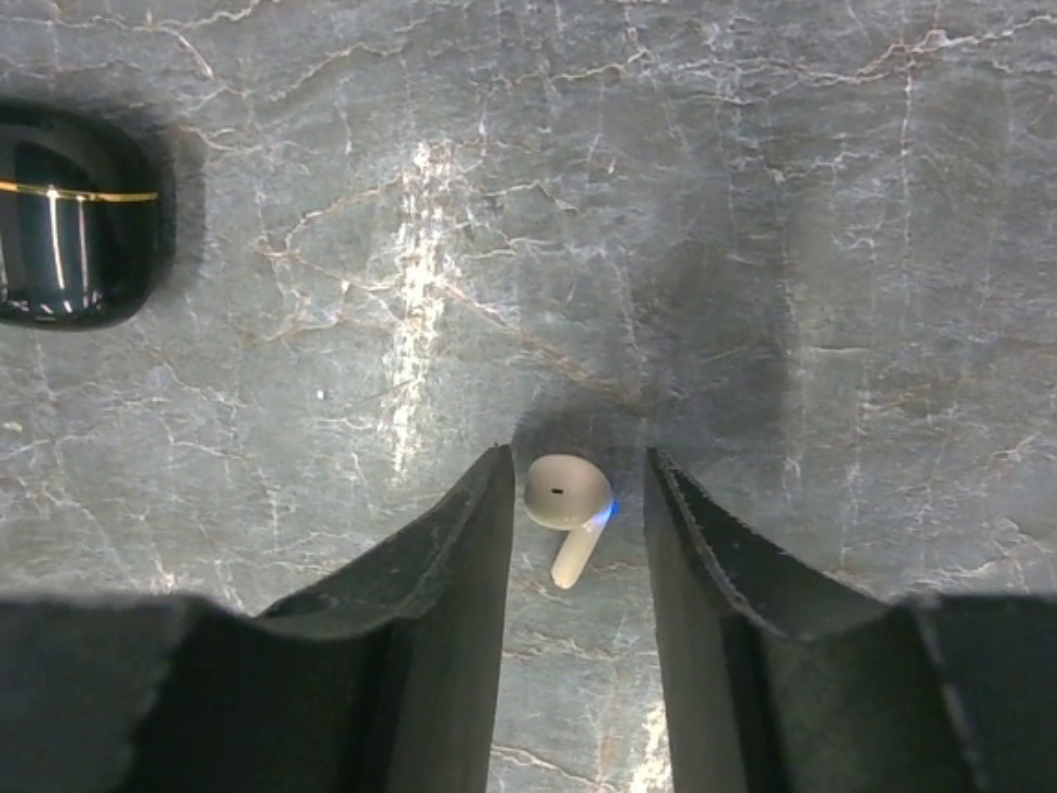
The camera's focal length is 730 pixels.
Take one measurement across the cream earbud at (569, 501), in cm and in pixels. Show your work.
True size ≈ 2.4 cm
Edge pixels: (551, 455), (590, 555)
Size in the image = √((590 - 551)² + (555 - 455)²) = 107 px
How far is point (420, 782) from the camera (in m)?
0.070
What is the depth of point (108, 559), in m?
0.178
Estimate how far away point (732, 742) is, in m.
0.061
